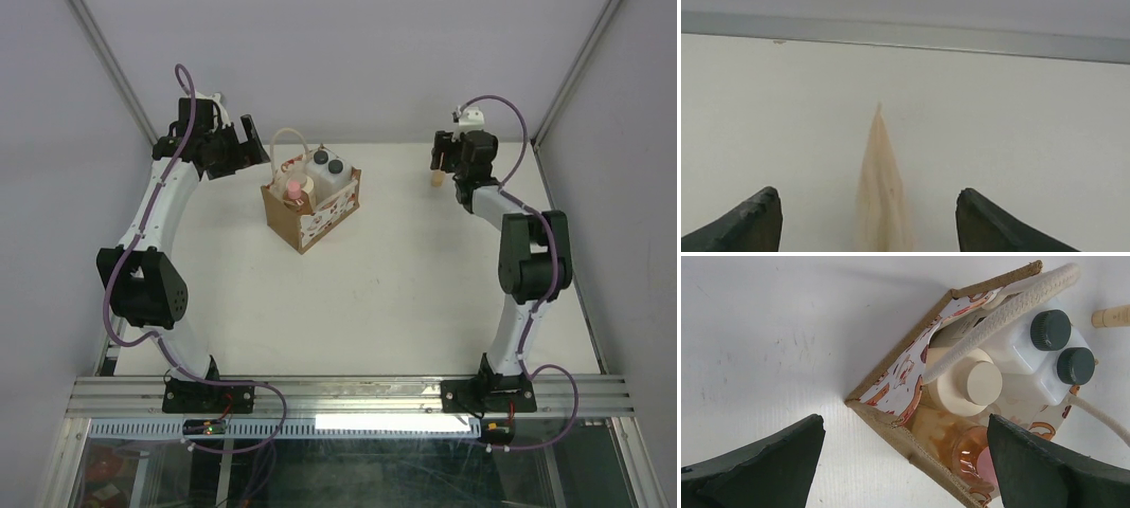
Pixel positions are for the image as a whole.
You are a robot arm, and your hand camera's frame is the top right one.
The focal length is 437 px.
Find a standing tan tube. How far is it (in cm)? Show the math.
Pixel: (882, 211)
Edge pixels: (858, 190), (904, 190)
Apparent size = 904 - 858 = 46 px
Physical size: about 3.0 cm
Depth = focal length * physical size / apparent size = 437 * 3.0 / 46 = 28.5 cm
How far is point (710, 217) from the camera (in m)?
0.282
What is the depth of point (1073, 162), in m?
0.291
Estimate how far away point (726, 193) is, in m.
0.288
